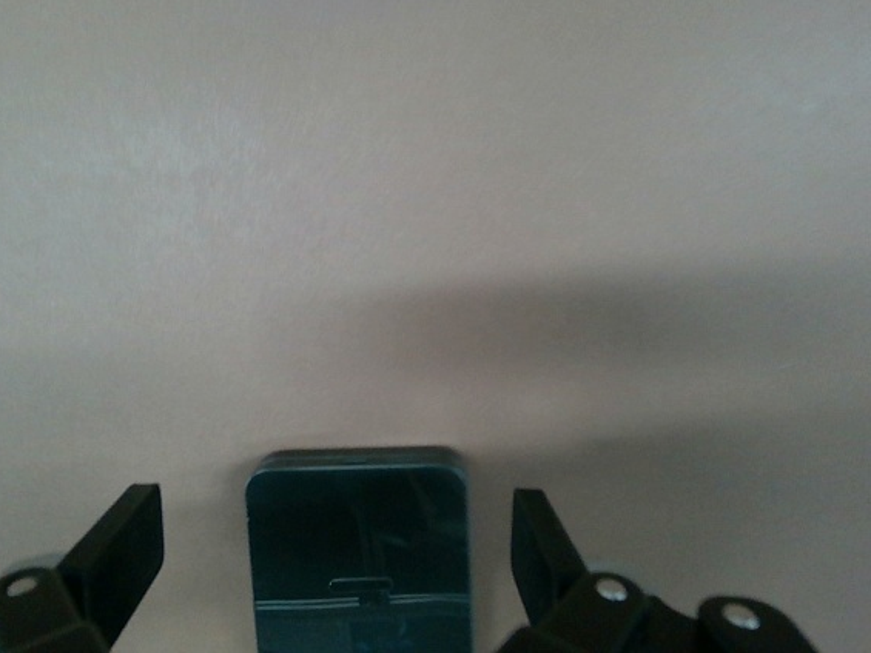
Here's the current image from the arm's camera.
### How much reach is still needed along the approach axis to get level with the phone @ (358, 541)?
0.023 m.

